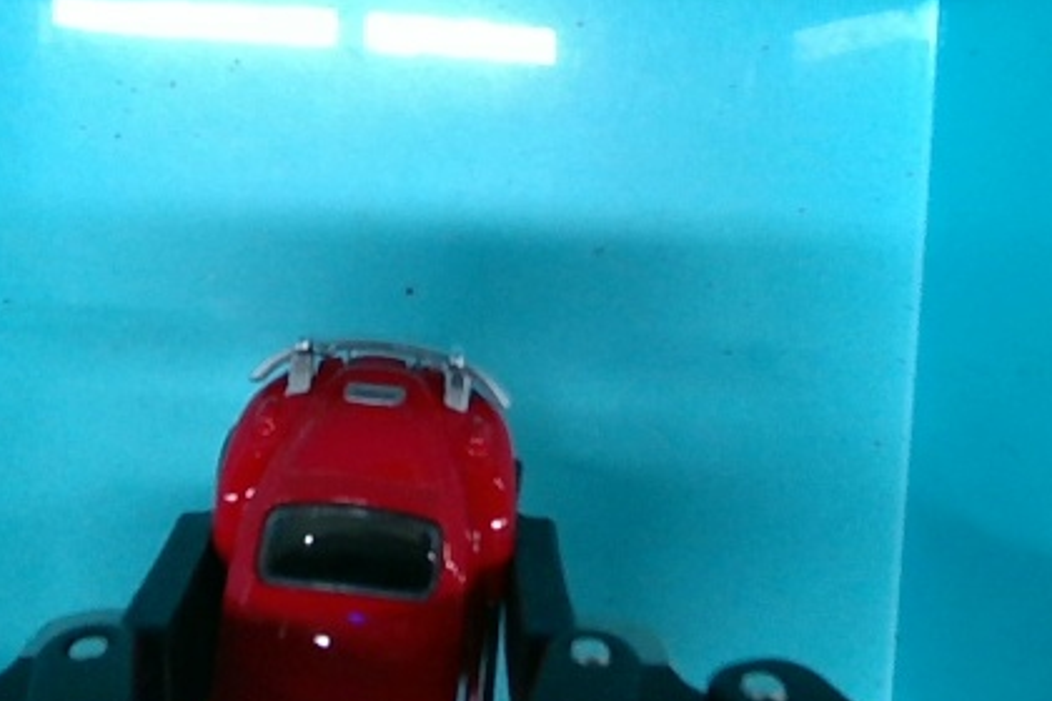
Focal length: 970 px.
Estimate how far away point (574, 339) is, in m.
0.211
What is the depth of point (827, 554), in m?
0.216
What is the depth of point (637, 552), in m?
0.215
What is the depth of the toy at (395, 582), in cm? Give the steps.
Physical size ≈ 3.8 cm
Opposite edges: (227, 578), (502, 586)
Apparent size = √((502 - 227)² + (586 - 578)²) = 275 px
Depth = focal length · physical size / apparent size = 970 · 3.8 / 275 = 13.4 cm
